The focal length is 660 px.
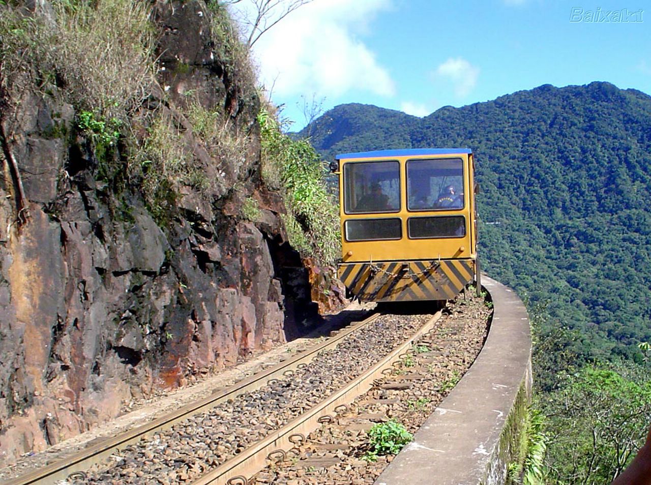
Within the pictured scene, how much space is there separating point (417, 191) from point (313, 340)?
3428 mm

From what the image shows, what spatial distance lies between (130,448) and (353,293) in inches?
286

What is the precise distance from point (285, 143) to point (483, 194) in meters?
44.0

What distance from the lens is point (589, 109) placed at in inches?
2694

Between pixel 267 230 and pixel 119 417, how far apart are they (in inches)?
209

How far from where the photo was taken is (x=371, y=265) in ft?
39.9

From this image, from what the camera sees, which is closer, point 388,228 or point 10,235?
point 10,235

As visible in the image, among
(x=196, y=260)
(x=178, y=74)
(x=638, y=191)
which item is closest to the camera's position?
(x=196, y=260)

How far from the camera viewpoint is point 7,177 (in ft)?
19.8

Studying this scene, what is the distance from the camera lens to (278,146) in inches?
606

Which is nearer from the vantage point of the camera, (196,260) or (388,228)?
(196,260)

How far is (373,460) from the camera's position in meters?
4.65

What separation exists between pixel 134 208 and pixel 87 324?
66.9 inches

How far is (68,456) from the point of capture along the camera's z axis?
5.00m

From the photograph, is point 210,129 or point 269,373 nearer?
point 269,373

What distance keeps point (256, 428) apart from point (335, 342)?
4.22 m

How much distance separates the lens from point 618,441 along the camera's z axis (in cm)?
852

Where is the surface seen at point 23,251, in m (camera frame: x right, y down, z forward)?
(-2.73, 0.09, 5.99)

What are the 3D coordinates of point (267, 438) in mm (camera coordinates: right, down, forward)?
(-442, 1506, 5070)

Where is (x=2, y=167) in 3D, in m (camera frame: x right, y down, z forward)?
(-2.94, -0.69, 6.02)

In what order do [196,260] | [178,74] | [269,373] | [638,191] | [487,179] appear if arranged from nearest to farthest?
[269,373] < [196,260] < [178,74] < [638,191] < [487,179]

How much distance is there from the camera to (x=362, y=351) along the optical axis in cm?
907

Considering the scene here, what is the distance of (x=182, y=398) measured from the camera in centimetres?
735
